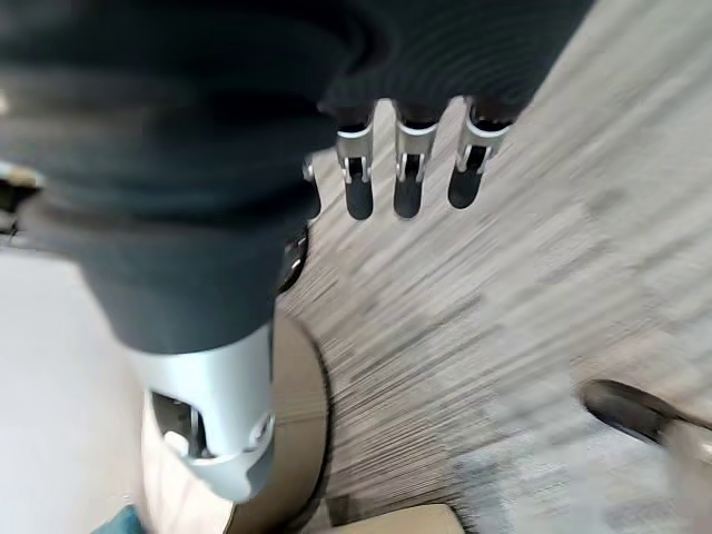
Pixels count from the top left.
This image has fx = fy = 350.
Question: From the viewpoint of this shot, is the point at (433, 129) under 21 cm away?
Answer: Yep

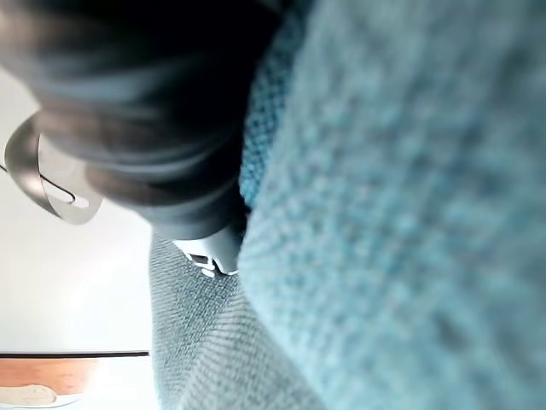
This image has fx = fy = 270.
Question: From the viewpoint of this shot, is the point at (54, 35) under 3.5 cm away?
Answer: Nope

